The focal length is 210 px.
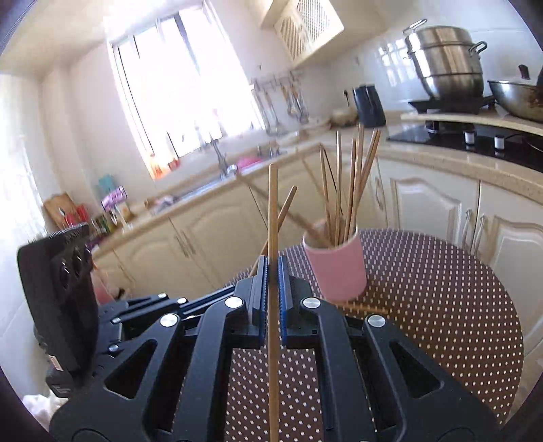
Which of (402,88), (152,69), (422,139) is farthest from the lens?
(152,69)

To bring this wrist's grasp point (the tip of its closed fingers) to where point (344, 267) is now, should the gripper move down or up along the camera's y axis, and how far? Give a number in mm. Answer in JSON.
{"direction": "down", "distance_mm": 36}

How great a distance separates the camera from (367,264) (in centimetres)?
33.0

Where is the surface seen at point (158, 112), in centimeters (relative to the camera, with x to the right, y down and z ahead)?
(-87.3, -74.8, 130.8)

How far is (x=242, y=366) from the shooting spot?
0.236 m

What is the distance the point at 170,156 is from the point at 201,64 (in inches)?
30.31

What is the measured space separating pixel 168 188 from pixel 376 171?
1.339 m

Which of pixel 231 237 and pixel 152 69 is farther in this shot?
pixel 152 69

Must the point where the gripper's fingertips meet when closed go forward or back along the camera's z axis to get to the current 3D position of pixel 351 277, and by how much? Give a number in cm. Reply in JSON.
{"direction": "forward", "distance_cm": 12.8}

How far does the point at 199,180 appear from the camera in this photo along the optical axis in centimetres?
143.1

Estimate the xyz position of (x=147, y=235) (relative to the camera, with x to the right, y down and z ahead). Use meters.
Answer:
(-0.635, 0.132, 0.920)

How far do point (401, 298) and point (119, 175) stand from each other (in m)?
1.722

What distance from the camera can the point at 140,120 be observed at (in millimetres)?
1285

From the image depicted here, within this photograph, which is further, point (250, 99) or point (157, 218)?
point (250, 99)

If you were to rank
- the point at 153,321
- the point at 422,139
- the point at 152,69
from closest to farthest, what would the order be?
1. the point at 153,321
2. the point at 422,139
3. the point at 152,69

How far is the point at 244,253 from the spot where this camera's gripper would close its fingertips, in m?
0.974

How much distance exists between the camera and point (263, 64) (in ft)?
4.240

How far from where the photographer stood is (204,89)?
1347mm

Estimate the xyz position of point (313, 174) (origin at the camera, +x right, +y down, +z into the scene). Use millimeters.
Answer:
(208, -177, 1033)

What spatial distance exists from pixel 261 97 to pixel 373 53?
85.8cm

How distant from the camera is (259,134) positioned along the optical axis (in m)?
1.453

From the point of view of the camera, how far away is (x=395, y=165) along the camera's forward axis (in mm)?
572

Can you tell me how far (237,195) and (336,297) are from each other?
2.522 feet

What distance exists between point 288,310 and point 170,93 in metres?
1.720

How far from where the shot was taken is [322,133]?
1300 millimetres

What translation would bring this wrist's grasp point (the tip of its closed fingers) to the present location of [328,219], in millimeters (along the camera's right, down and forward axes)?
(80, -22, 168)

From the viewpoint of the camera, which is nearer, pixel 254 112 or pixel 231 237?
pixel 231 237
